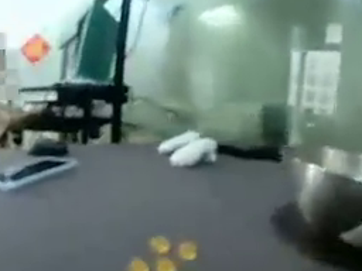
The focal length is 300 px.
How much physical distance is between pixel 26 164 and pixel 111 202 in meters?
0.245

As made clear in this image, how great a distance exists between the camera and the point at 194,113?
1.146 meters

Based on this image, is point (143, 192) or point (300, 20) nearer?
point (143, 192)

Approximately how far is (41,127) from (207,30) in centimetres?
119.3

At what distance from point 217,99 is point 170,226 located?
776mm

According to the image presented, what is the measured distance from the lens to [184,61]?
3.959 ft

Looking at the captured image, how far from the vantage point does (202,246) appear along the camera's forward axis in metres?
0.262

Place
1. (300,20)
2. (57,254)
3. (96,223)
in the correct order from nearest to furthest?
(57,254), (96,223), (300,20)

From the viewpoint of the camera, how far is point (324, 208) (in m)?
0.236

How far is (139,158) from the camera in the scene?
2.059ft

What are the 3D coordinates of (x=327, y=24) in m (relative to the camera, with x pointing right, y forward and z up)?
(0.351, 0.639, 0.290)

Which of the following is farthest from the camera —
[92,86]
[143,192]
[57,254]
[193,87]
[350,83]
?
[193,87]

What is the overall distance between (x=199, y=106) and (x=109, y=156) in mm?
553

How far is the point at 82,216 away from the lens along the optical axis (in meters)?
0.305

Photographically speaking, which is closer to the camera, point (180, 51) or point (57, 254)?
point (57, 254)

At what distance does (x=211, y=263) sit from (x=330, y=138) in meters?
0.545

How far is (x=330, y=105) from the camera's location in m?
0.648

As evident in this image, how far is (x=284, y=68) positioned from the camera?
769 mm

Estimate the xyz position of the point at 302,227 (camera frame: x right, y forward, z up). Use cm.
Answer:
(14.5, 32.1, -10.6)

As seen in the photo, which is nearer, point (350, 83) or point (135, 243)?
point (135, 243)

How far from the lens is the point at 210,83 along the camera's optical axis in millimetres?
1059

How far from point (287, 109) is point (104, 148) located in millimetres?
488

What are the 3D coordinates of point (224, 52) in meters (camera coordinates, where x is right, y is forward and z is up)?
(0.144, 0.989, 0.287)
